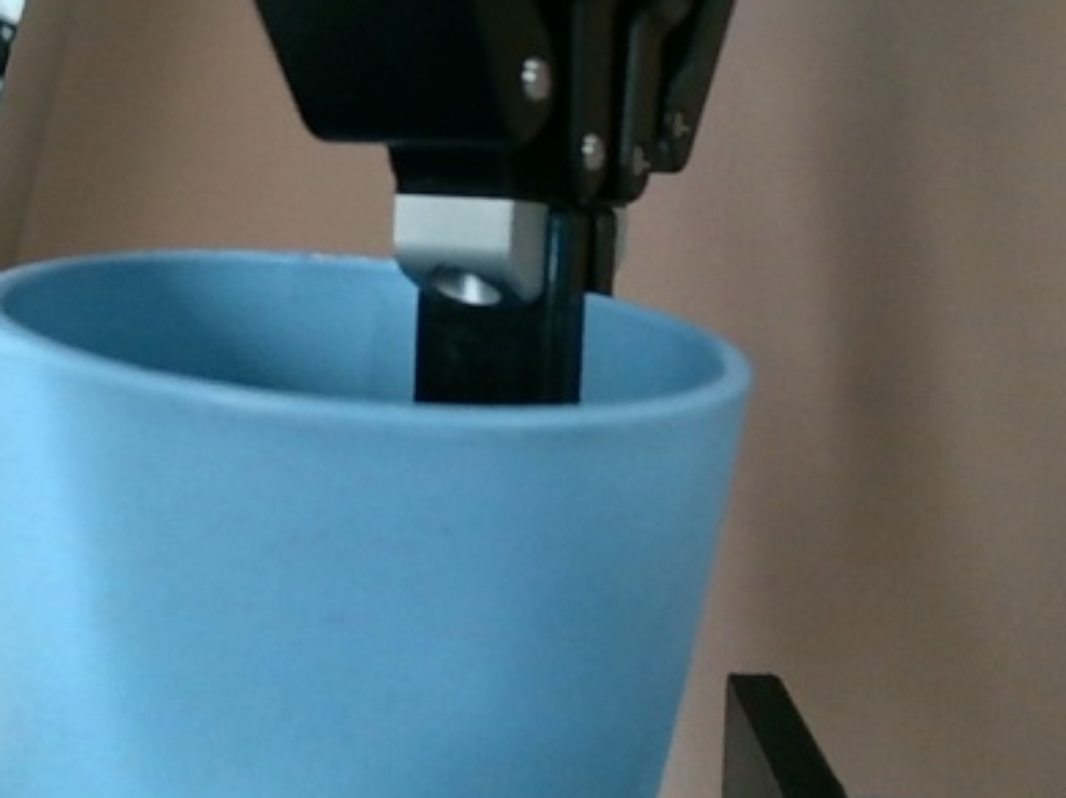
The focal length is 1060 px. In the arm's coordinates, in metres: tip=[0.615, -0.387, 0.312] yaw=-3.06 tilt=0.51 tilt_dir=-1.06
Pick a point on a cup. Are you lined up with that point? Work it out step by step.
Cup: at (343, 613)
Spot straight below the gripper: (417, 693)
Offset right in the image ≈ 0.015 m (measured in the arm's xy plane; from this camera angle, the point appears left of the landing spot)
Offset up in the image ≈ 0.007 m
Image right, in the arm's axes = (cos(yaw), sin(yaw)) = (cos(-3.06), sin(-3.06)) = (-0.997, -0.082)
Image up, in the arm's axes = (-sin(yaw), cos(yaw)) = (0.082, -0.997)
Move = offset right × image right + offset up × image up = 0.015 × (-0.997, -0.082) + 0.007 × (0.082, -0.997) = (-0.014, -0.008) m
New position = tip + move = (0.615, -0.387) + (-0.014, -0.008) = (0.601, -0.395) m
Distance to move = √((-0.014)² + (-0.008)²) = 0.016 m
Lined up (within 0.02 m)? 0.016 < 0.02, so yes
